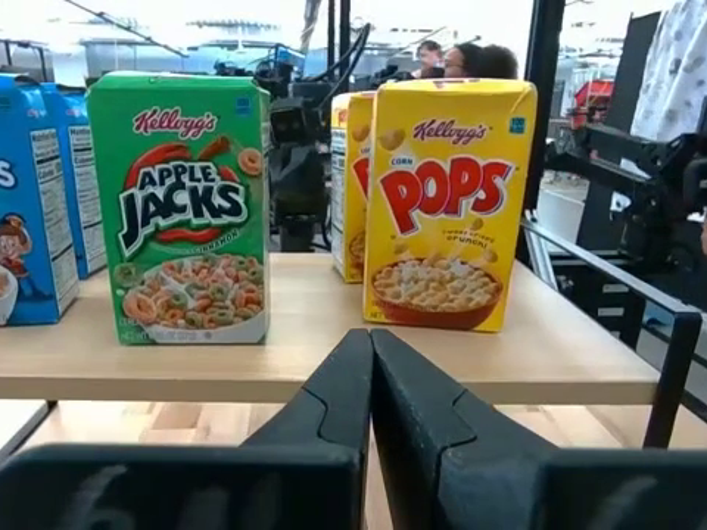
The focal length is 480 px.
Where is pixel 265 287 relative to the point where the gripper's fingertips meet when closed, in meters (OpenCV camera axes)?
(-0.050, -0.008, 0.135)

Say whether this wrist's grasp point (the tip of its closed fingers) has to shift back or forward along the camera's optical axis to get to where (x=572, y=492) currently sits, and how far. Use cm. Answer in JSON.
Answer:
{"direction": "back", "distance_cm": 7.3}

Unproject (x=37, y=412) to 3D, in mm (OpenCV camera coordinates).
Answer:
(-274, 128, 396)

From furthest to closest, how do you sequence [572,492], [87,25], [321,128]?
1. [87,25]
2. [321,128]
3. [572,492]

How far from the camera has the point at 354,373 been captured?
80 mm

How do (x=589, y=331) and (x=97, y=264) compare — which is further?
(x=97, y=264)

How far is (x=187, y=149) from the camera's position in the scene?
8.24 inches

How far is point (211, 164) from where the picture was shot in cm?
21.3

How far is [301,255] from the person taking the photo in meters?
0.388

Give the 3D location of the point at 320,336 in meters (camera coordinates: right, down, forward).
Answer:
(-0.018, 0.038, 0.253)

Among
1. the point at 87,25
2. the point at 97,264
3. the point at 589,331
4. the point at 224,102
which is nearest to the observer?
the point at 224,102

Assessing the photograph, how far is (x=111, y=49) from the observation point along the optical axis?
102.37 inches

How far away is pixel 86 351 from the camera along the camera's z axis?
223mm

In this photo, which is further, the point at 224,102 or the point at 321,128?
the point at 321,128

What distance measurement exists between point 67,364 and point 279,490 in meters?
0.219

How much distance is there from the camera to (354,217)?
0.319 metres

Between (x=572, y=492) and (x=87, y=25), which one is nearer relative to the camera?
(x=572, y=492)

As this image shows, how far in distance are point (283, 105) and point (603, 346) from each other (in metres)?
0.467

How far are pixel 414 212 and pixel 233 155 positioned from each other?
0.093 metres

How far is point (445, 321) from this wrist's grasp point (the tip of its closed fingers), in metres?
0.161

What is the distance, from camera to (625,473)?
0.036 meters

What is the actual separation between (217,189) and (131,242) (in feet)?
0.155

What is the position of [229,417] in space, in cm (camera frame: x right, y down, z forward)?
(-10.7, 13.1, 40.2)

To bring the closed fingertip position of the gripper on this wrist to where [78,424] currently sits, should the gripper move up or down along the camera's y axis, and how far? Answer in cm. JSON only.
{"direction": "down", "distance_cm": 11.4}

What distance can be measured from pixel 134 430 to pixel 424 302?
0.901 ft

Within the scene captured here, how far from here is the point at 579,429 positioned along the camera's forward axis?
406mm

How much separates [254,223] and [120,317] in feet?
0.266
